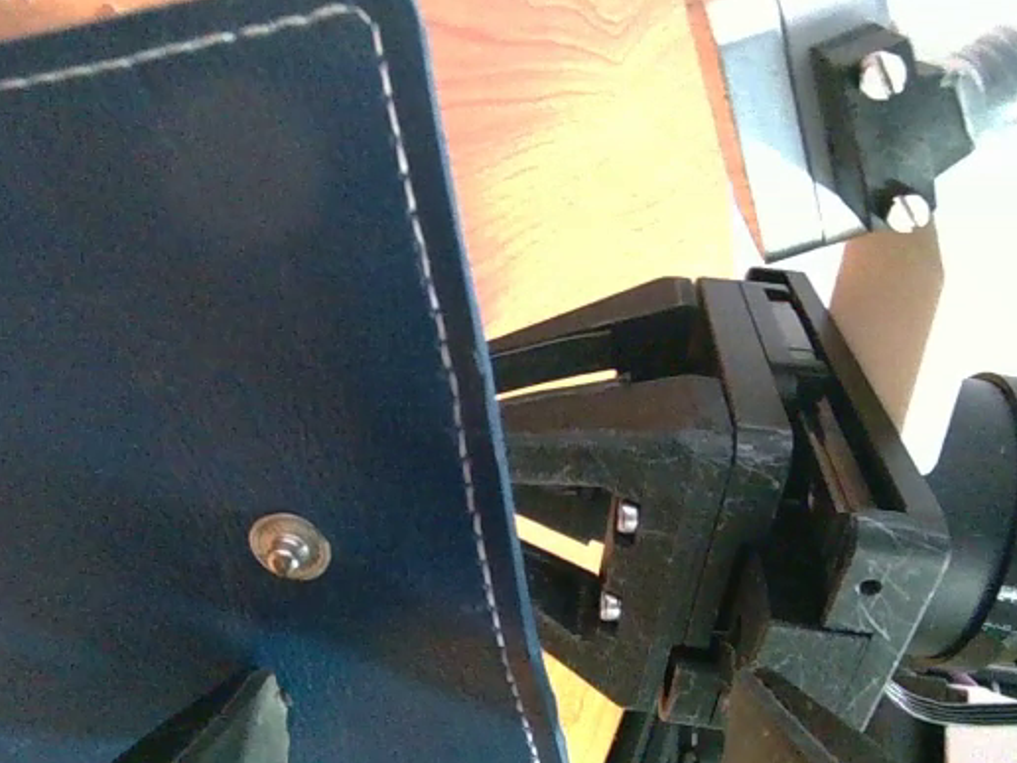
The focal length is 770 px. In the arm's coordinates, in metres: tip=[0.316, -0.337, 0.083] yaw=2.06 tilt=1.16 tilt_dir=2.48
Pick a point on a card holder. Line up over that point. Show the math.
Card holder: at (162, 355)
Where the gripper would land: (464, 711)
Error right in the picture ~ -0.028 m
Error up in the picture ~ 0.044 m
Picture right, in the arm's axes = (cos(yaw), sin(yaw)) = (cos(2.06), sin(2.06)) = (-0.470, 0.883)
Picture up, in the arm's axes = (-sin(yaw), cos(yaw)) = (-0.883, -0.470)
Move = error right * picture right + error up * picture up = -0.028 * (-0.470, 0.883) + 0.044 * (-0.883, -0.470) = (-0.026, -0.045) m
Goal = tip + move = (0.316, -0.337) + (-0.026, -0.045) = (0.290, -0.382) m
Length of the move = sqrt((-0.026)**2 + (-0.045)**2) = 0.052 m
Lined up before the move (within 0.02 m)? 0.052 >= 0.02, so no
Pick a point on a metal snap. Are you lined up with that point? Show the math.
Metal snap: at (292, 549)
Where the gripper would land: (464, 711)
Error right in the picture ~ -0.016 m
Error up in the picture ~ 0.022 m
Picture right, in the arm's axes = (cos(yaw), sin(yaw)) = (cos(2.06), sin(2.06)) = (-0.470, 0.883)
Picture up, in the arm's axes = (-sin(yaw), cos(yaw)) = (-0.883, -0.470)
Move = error right * picture right + error up * picture up = -0.016 * (-0.470, 0.883) + 0.022 * (-0.883, -0.470) = (-0.012, -0.024) m
Goal = tip + move = (0.316, -0.337) + (-0.012, -0.024) = (0.304, -0.361) m
Length of the move = sqrt((-0.012)**2 + (-0.024)**2) = 0.027 m
Lined up (within 0.02 m)? 0.027 >= 0.02, so no
